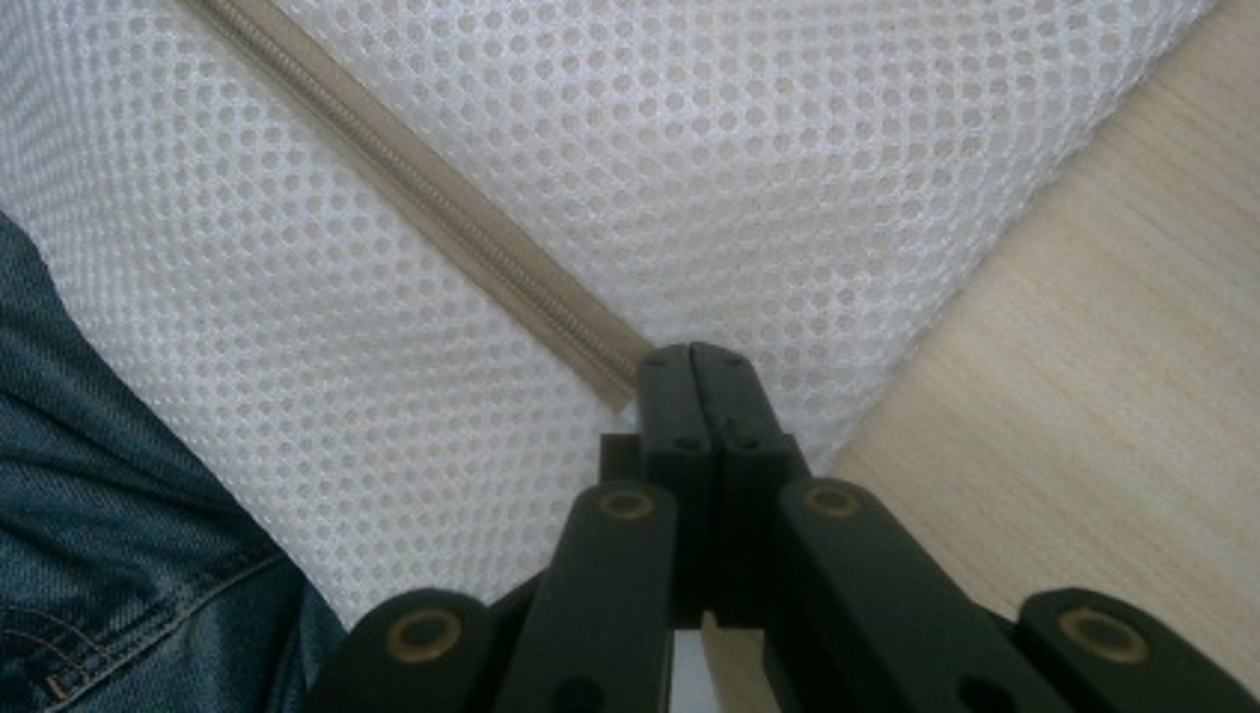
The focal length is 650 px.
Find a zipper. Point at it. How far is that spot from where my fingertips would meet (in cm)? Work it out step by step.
Where the fingertips would meet: at (680, 393), depth ≈ 11.2 cm
Zipper: at (429, 191), depth ≈ 12.0 cm
Forward = object depth − fingertip depth = 12.0 − 11.2 = 0.8 cm
Right of the fingertips ≈ -4.6 cm
Down from the fingertips ≈ -3.7 cm
Distance = √(forward² + right² + down²) = √(0.8² + (-4.6)² + (-3.7)²) = 6.0 cm
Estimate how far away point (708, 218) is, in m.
0.109
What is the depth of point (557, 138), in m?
0.117
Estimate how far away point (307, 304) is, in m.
0.108
